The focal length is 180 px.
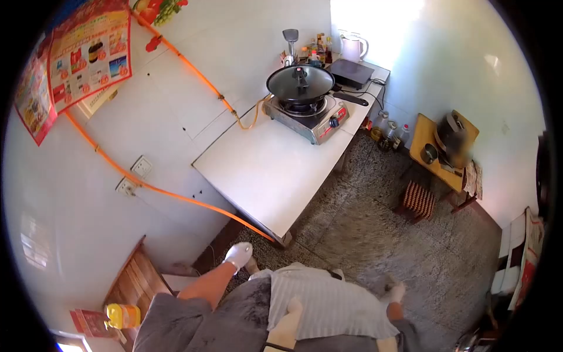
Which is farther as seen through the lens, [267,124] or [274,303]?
[267,124]

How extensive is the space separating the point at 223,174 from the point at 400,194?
1.520 metres

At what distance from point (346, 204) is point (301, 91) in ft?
3.450

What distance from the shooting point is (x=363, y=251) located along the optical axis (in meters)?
1.193

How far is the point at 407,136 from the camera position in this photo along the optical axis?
59.44 inches

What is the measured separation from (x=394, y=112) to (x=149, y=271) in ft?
7.494

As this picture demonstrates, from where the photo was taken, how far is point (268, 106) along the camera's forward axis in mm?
889

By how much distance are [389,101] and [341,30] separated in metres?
0.829

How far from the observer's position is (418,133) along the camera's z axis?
1.129 m

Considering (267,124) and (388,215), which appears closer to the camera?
(267,124)

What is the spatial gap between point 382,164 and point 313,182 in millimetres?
1240

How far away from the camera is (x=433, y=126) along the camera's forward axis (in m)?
1.077

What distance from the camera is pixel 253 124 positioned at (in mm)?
888

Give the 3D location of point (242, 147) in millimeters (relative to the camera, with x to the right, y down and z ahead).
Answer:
(-172, -145, 880)

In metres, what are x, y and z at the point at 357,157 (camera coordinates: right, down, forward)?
(0.793, -0.186, 1.641)

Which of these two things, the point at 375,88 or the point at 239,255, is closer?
the point at 239,255

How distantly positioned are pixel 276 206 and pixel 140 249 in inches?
31.51

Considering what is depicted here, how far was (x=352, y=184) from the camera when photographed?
151.6 centimetres

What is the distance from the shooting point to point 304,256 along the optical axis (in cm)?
126.8

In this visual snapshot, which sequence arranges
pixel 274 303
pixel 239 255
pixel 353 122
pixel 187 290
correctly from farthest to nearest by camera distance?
1. pixel 353 122
2. pixel 239 255
3. pixel 187 290
4. pixel 274 303

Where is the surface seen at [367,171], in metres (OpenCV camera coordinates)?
(0.859, -0.055, 1.565)

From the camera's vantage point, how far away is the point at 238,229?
4.687 ft

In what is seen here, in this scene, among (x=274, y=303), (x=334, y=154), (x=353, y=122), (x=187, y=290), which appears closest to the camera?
(x=274, y=303)
